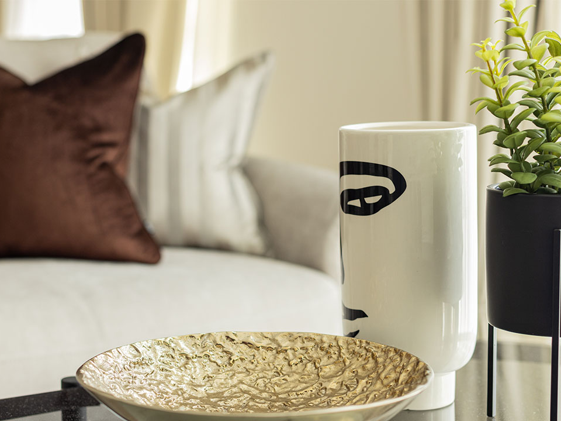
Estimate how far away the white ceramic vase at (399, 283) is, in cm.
76.1
